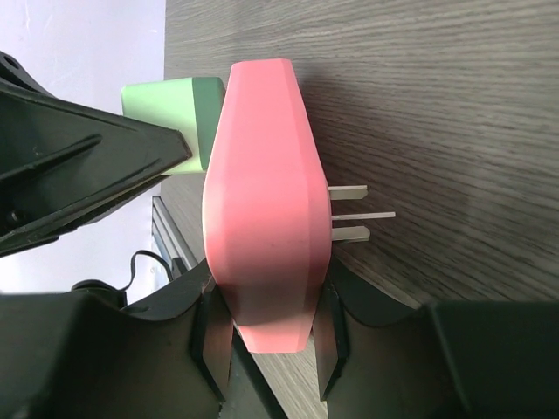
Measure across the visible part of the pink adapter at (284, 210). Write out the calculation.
Physical span ≈ 12.6 cm
Edge pixels: (275, 58), (293, 351)
Span in the image = √((293 − 275)² + (351 − 58)²) = 294 px
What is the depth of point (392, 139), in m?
0.132
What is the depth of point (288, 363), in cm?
21.4
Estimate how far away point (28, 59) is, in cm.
46.1
